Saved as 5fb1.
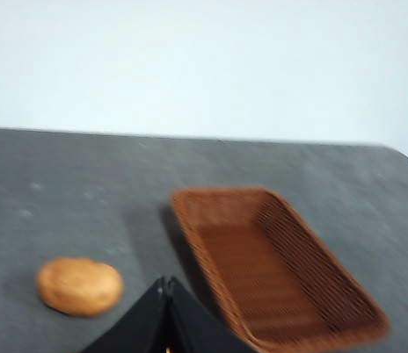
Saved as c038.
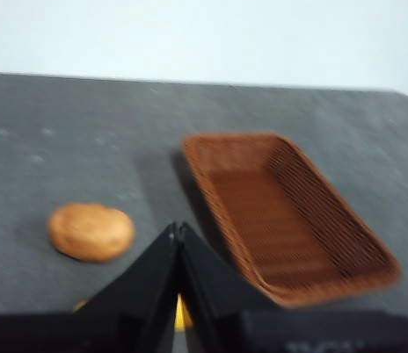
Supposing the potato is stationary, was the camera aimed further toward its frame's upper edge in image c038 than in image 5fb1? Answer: no
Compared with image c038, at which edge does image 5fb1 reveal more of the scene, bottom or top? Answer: top
